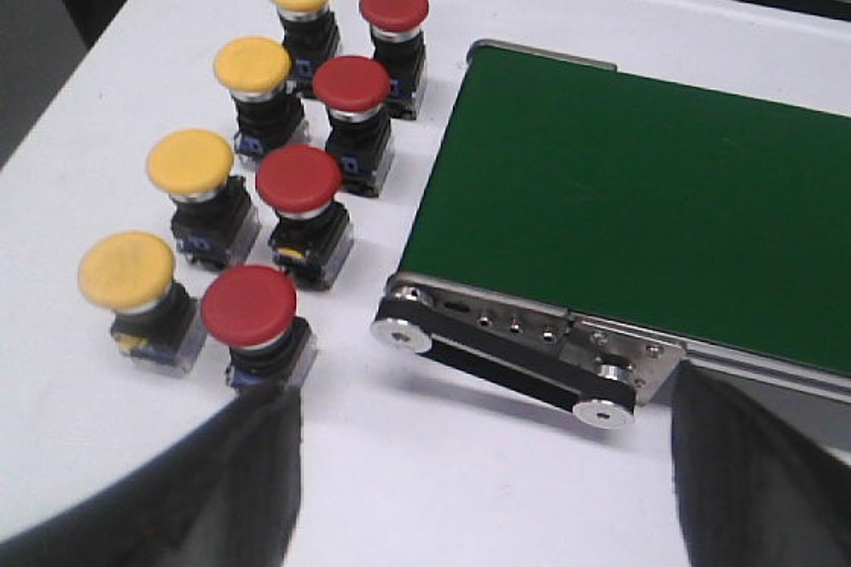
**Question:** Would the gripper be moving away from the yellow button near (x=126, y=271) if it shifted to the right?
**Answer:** Yep.

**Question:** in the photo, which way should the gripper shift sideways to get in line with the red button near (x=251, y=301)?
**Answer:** left

